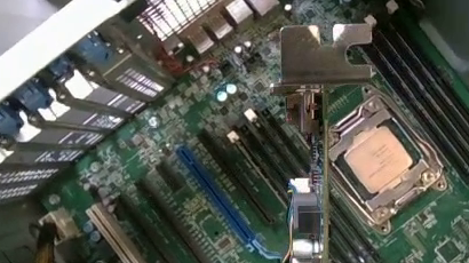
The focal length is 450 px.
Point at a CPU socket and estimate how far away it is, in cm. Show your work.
Position in the image: (387, 165)
Edge pixels: (346, 117), (413, 199)
Apparent span = √((413 - 346)² + (199 - 117)²) = 106 px
True span ≈ 8.1 cm
Distance from the camera = focal length × true span / apparent span = 450 × 8.1 / 106 = 34.4 cm
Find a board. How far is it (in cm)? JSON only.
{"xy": [445, 233], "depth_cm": 34.6}
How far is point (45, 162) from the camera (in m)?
0.310
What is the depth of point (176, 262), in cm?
34.9
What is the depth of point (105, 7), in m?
0.205
